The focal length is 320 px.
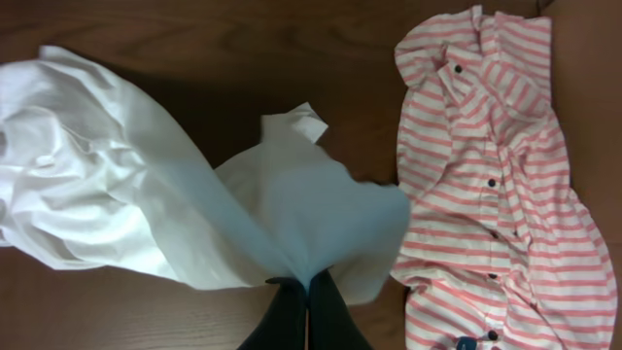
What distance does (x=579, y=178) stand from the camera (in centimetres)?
48.8

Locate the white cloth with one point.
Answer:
[195, 195]

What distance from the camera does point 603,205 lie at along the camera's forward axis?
0.460m

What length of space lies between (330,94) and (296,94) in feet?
0.170

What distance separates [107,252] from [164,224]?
0.315 ft

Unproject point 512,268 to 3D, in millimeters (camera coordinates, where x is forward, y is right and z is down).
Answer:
(437, 286, 133)

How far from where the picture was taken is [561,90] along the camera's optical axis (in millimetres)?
521

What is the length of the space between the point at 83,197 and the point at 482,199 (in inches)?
20.69

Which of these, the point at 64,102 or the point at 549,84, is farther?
the point at 549,84

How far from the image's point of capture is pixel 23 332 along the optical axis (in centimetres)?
37.2

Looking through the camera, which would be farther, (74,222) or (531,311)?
(531,311)

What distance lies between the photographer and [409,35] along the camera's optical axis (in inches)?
20.06

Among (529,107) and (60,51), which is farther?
(529,107)

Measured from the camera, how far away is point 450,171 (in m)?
0.468

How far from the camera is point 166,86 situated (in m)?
0.441

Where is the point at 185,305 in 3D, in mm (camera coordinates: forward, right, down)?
(403, -158, 170)

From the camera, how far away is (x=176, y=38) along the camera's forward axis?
1.486 ft

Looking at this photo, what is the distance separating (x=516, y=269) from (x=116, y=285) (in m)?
0.535
